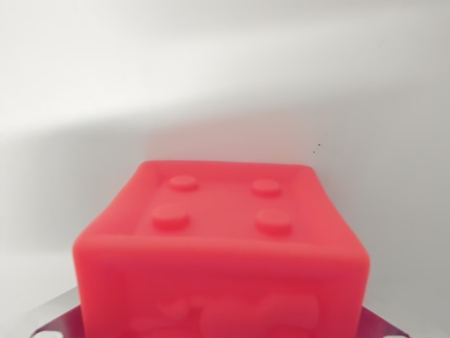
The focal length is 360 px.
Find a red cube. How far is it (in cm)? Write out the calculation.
Position in the image: (205, 249)
Opposite edges: (74, 249), (364, 249)
Size in the image = 364 − 74 = 290 px
Physical size ≈ 5.3 cm
Depth = focal length × physical size ÷ size in the image = 360 × 5.3 ÷ 290 = 6.6 cm
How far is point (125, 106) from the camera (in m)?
0.11
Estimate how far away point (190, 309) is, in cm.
6.9
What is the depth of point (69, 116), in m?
0.11
